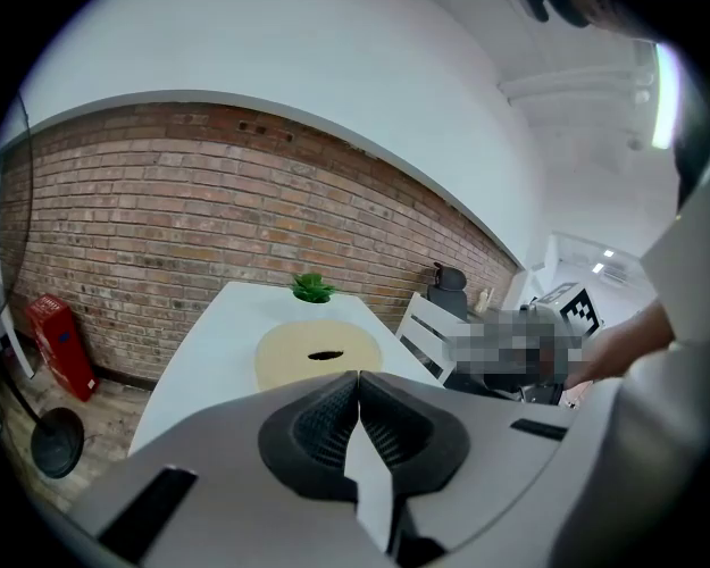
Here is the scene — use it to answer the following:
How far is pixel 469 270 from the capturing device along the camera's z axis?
4.441 feet

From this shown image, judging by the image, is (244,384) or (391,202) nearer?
(244,384)

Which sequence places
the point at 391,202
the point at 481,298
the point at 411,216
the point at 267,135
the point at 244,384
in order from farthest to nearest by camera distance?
the point at 481,298 > the point at 411,216 > the point at 391,202 > the point at 267,135 > the point at 244,384

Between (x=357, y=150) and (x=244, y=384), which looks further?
(x=357, y=150)

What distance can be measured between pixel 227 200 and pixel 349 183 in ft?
1.711

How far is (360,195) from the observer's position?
0.764m

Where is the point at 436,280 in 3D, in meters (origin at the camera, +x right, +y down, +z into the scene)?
(0.514, -0.025, 1.018)

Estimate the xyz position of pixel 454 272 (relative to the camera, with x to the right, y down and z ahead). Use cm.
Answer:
(65.5, -7.9, 103.0)

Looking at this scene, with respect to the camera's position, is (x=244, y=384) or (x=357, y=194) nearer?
(x=244, y=384)

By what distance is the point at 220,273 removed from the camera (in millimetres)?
618

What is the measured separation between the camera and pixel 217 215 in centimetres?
54.5

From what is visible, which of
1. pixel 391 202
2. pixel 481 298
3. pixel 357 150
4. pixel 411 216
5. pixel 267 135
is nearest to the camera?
pixel 267 135

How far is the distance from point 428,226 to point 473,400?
1.101 meters

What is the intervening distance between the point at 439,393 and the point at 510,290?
294.2 cm

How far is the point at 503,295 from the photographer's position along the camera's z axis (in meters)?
1.986

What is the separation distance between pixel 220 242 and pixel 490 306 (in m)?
2.614

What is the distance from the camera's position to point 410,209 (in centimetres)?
90.3

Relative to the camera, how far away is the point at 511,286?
198.7 centimetres

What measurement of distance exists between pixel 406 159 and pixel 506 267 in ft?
6.645

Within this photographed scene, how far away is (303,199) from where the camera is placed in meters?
0.671

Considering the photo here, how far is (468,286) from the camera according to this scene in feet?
4.697

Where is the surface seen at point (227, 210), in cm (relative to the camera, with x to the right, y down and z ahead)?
(-50.1, -28.9, 55.8)

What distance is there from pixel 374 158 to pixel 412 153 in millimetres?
185
